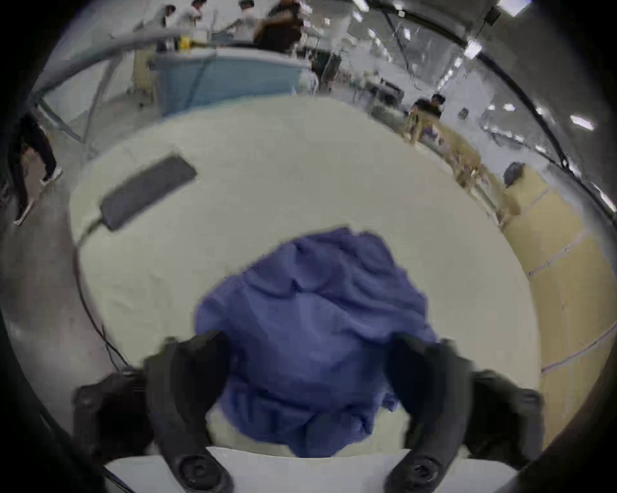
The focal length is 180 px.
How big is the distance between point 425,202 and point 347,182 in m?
0.208

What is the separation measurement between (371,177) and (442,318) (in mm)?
280

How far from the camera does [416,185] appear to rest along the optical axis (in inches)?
15.46

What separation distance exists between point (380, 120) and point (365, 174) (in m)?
1.837

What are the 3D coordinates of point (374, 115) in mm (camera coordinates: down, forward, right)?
(-1396, 1564, 702)

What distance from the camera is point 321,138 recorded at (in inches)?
14.37

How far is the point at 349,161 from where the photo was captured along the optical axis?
13.44 inches

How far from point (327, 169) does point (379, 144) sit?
28.9 cm

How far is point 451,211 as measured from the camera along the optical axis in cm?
40.5

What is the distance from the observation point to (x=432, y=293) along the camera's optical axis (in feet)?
0.752

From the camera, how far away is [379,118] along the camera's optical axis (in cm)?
155.6

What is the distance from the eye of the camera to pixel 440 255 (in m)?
0.281

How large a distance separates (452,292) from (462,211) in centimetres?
37.7

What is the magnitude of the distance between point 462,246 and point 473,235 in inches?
5.48

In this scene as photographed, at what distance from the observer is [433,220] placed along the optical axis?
333 millimetres

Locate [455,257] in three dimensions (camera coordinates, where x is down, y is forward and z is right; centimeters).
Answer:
(2.2, 29.6, 29.5)

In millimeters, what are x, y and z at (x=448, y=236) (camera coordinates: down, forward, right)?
(-21, 326, 302)

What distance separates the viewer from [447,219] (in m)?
0.370
